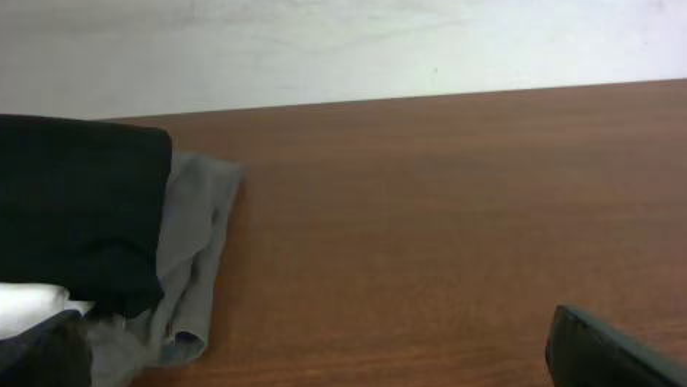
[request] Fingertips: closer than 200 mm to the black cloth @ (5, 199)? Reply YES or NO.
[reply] NO
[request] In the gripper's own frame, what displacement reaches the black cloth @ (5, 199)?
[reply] 190 mm to the left, 69 mm down and 173 mm forward
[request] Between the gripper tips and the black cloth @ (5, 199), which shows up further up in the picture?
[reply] the black cloth @ (5, 199)
